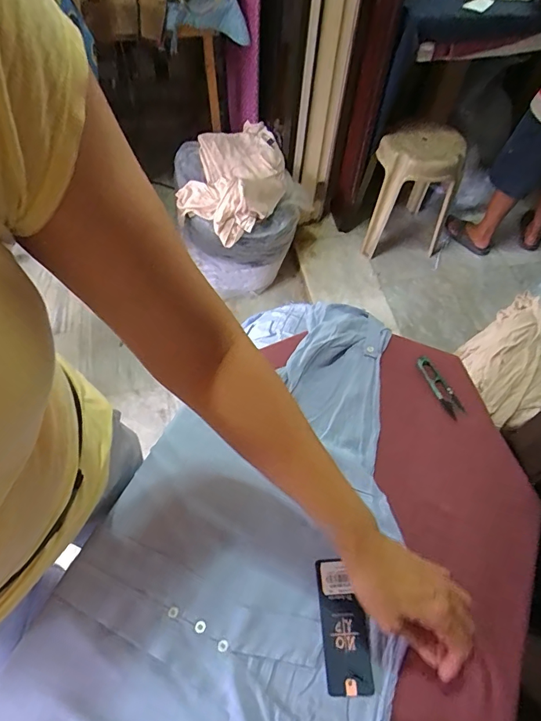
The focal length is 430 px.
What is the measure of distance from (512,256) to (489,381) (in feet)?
3.723

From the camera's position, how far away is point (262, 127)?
5.437 feet

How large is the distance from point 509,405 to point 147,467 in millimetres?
758

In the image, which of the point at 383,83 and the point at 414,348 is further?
the point at 383,83

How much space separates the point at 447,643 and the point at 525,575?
0.138 meters

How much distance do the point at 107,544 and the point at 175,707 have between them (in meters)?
0.176

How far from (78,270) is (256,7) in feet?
5.161

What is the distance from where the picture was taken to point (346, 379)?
0.608 m

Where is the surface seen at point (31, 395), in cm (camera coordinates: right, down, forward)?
(-15.1, 2.2, 27.1)

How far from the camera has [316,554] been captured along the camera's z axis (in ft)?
1.572

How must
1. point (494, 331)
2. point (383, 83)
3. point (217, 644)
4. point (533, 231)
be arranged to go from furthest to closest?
point (533, 231)
point (383, 83)
point (494, 331)
point (217, 644)

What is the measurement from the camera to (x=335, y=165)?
177.4cm

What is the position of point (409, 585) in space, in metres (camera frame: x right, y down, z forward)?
(0.121, 0.196, 0.376)

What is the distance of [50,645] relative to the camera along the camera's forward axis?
0.439 meters

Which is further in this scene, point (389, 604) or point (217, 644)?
point (217, 644)

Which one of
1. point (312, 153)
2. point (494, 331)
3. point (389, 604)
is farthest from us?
point (312, 153)

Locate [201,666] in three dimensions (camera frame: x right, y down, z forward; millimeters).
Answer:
(-67, 299, 423)

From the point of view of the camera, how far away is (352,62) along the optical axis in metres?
1.450

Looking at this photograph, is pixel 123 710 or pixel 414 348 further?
pixel 414 348

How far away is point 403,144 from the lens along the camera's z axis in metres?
1.533

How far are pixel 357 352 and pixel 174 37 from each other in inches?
56.36

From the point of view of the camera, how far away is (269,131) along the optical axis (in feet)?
5.357

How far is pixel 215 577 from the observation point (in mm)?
467
